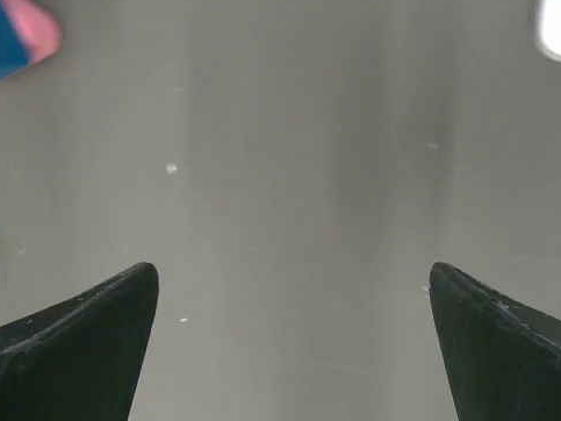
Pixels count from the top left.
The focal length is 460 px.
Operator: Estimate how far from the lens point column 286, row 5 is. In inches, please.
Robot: It's 10.4 in away.
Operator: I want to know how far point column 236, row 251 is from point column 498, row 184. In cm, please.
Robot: Straight line: 16.6 cm.
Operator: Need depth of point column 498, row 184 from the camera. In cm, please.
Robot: Depth: 24.2 cm.
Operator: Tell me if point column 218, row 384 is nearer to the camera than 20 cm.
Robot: no
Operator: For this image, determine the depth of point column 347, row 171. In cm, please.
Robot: About 26.9 cm.
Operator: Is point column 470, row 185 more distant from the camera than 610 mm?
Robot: no
